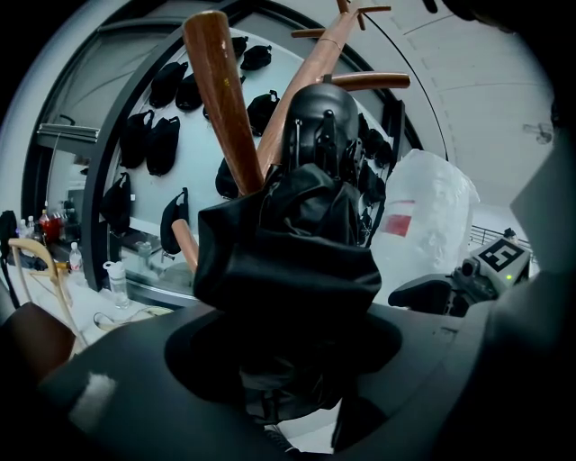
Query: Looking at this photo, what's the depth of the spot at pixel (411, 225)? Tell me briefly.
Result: Its depth is about 269 mm.
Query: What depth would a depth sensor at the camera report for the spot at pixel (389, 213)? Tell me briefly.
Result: About 340 mm.
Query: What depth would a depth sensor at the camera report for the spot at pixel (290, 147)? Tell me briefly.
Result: The camera is 94 mm from the spot at pixel (290, 147).
